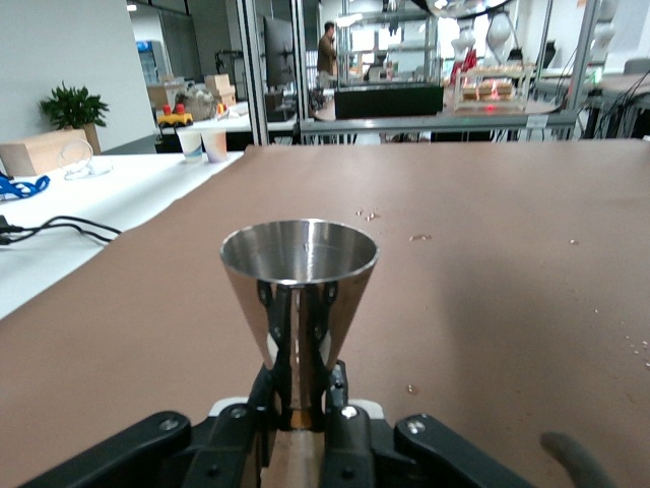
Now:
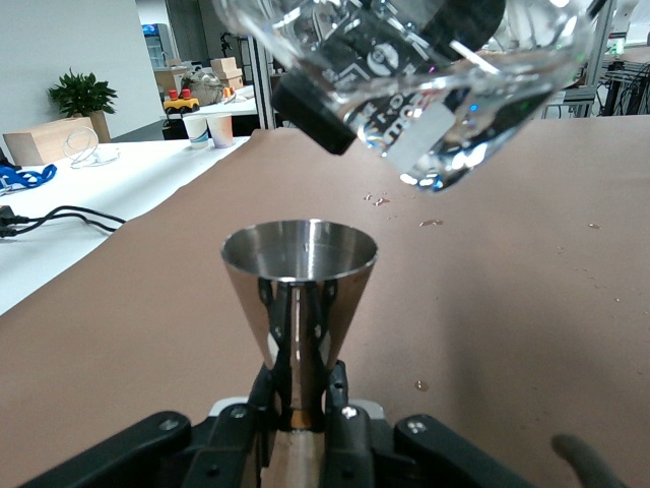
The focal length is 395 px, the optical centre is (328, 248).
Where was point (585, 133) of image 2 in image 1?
[566, 155]
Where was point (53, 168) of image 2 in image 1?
[46, 179]
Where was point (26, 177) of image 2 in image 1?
[19, 187]
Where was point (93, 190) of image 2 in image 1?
[87, 201]
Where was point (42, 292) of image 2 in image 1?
[38, 299]
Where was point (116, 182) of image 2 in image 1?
[110, 194]
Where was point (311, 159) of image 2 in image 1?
[304, 175]
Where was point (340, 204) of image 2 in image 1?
[333, 219]
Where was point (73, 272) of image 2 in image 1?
[69, 281]
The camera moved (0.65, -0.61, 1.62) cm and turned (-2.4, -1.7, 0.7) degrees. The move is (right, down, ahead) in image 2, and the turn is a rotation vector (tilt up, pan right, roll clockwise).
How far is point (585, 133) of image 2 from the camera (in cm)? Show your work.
Same point in image 1: (566, 155)
Lens distortion: small
With the camera's turn undone = (566, 155) rotated by (2.4, 1.7, -0.7) degrees = (584, 132)
Parallax in x = 584 - 585 = -1 px, too small to triangulate
Estimated depth ~ 91.7 cm
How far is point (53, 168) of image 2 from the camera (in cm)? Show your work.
Same point in image 1: (46, 179)
Lens distortion: small
With the camera's turn undone = (46, 179) rotated by (2.4, 1.7, -0.7) degrees = (60, 167)
Parallax in x = 60 - 53 = 7 px, too small to triangulate
Estimated depth ~ 99.1 cm
